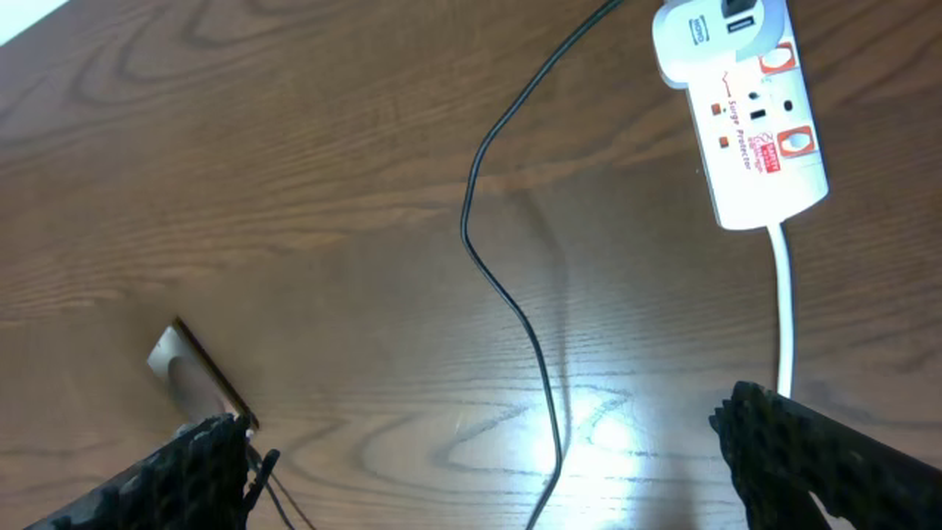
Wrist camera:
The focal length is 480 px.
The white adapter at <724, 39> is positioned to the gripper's right.
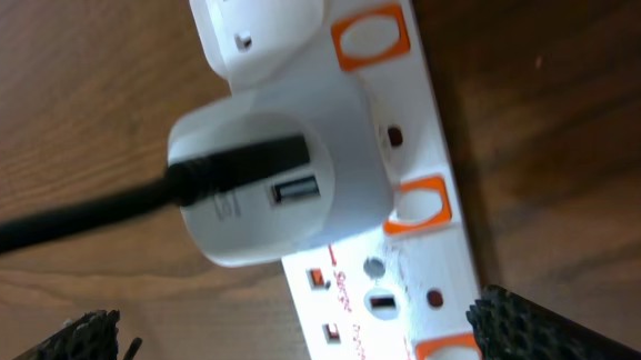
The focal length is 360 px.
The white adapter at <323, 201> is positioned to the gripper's right.
